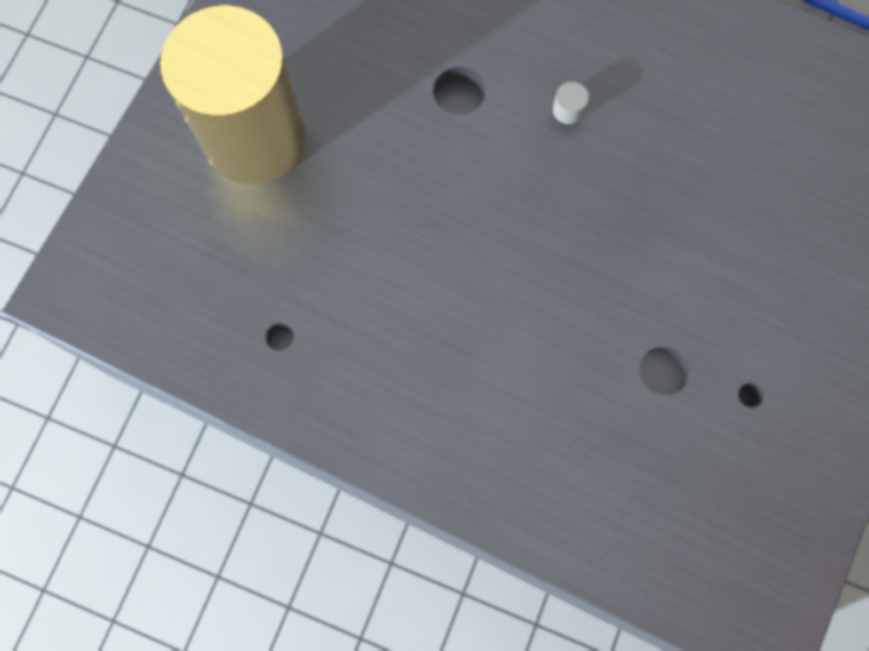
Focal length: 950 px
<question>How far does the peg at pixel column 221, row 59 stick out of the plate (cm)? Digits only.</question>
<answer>3.9</answer>
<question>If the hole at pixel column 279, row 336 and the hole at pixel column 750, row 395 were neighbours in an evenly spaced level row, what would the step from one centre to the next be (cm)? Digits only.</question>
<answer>11.5</answer>
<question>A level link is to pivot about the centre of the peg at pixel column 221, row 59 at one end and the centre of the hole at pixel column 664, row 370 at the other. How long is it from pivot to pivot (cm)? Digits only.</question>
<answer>12.0</answer>
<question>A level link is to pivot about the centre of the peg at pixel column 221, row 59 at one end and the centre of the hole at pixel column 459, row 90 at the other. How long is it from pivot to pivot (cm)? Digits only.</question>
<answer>5.5</answer>
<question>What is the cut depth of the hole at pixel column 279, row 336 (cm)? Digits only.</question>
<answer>0.7</answer>
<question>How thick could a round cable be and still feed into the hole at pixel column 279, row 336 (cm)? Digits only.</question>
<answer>0.7</answer>
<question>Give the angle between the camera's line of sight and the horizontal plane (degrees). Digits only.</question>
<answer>76</answer>
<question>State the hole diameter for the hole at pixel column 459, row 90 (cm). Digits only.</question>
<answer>1.4</answer>
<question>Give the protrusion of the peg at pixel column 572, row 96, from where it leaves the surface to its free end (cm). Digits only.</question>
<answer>0.7</answer>
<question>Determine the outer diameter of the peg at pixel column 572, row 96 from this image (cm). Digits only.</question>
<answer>0.8</answer>
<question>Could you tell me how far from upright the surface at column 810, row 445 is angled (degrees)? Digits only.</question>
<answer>90</answer>
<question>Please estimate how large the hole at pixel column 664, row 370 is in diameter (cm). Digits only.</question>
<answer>1.2</answer>
